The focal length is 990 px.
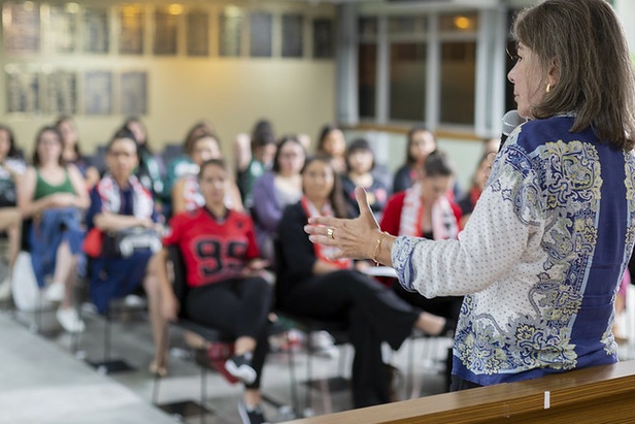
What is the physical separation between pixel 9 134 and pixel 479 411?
646 cm

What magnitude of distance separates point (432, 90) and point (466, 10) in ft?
3.89

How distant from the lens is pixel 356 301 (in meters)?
4.37

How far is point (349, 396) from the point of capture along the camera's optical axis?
16.1 ft

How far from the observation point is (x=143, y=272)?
18.3 ft

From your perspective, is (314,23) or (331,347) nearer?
(331,347)

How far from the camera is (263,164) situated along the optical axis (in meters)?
7.24

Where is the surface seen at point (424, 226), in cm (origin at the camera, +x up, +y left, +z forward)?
(-7, -53, 487)

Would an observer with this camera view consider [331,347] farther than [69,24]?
No

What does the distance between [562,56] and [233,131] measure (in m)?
11.4

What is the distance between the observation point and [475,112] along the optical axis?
1212 cm

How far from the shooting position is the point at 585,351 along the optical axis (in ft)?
6.26

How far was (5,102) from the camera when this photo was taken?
37.8 ft

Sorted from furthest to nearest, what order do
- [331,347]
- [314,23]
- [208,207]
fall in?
[314,23]
[331,347]
[208,207]

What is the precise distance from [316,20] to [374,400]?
9896 millimetres

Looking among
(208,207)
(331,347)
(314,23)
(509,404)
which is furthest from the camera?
(314,23)

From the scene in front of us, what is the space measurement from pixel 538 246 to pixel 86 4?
10.9 meters

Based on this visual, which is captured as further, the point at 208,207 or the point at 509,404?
the point at 208,207

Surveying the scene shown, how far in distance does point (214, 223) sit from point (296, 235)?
0.40 m

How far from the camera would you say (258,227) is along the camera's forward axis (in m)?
6.08

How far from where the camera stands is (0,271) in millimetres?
7708

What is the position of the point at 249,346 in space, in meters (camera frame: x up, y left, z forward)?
(-0.59, 0.30, 4.35)

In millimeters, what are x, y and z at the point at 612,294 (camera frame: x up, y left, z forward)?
(-157, -562, 1881)
